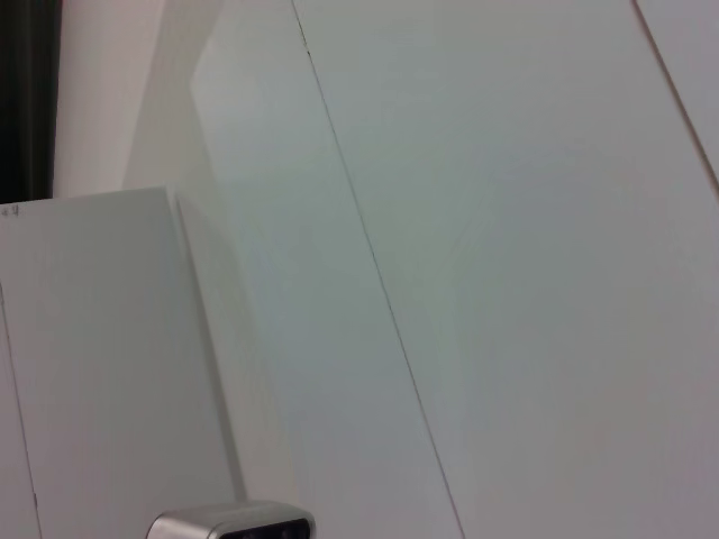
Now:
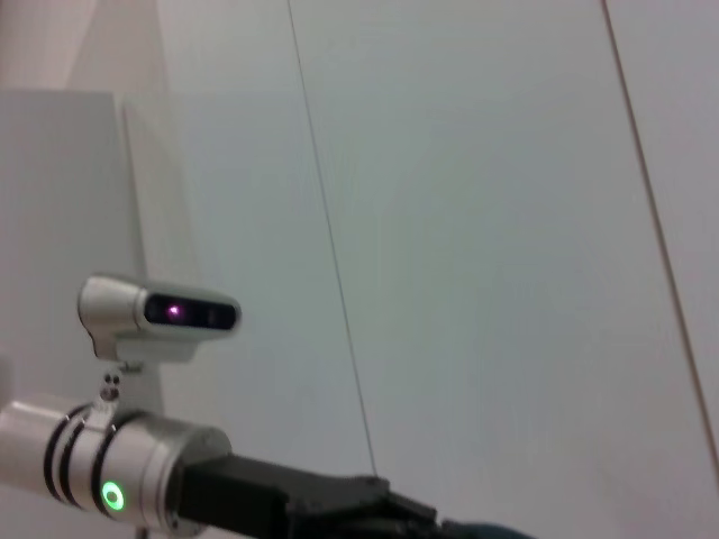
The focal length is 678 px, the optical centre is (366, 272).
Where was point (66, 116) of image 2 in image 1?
[124, 215]
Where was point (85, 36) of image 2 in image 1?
[134, 135]
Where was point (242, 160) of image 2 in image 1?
[293, 233]
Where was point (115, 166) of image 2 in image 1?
[175, 256]
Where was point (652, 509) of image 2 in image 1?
out of view
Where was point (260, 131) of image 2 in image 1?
[306, 203]
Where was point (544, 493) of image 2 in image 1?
out of view
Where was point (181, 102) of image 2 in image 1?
[228, 185]
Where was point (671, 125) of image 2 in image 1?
out of view
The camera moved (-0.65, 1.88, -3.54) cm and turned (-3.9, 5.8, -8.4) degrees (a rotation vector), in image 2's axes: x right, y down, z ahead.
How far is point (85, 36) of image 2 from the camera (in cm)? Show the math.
In image 1: (134, 135)
Lens distortion: small
Without the rotation = (134, 135) rotated by (3.9, -5.8, 8.4) degrees = (77, 40)
Shift in x = 77 − 85 = -8 px, too small to triangulate
Depth by eye ≈ 149.7 cm
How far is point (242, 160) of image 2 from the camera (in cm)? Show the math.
In image 1: (293, 233)
Lens distortion: small
Without the rotation = (293, 233) rotated by (3.9, -5.8, 8.4) degrees = (232, 170)
Shift in x = 232 − 242 = -10 px
Pixels from centre = 232 − 366 = -134 px
Depth = (focal length × move right − pixels from centre × move ahead) / shift = (678 × (-0.65) − (-134) × (-3.54)) / (-10) = (-440.7 − 474.36) / (-10) = -915.06 / (-10) = 91.5 cm
